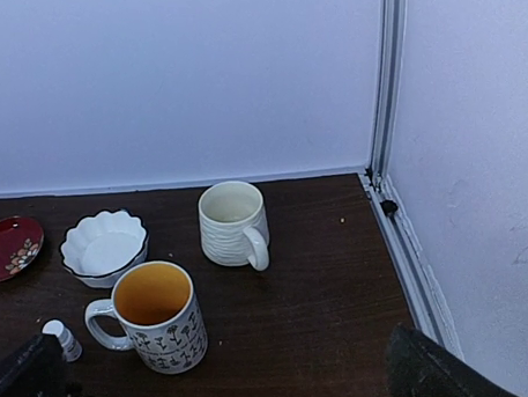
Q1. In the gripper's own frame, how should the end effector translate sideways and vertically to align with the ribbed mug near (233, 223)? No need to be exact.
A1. Right by 16 millimetres, then down by 204 millimetres.

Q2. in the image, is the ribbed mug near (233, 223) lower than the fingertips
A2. No.

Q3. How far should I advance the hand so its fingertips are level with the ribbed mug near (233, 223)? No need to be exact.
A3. 361 millimetres.

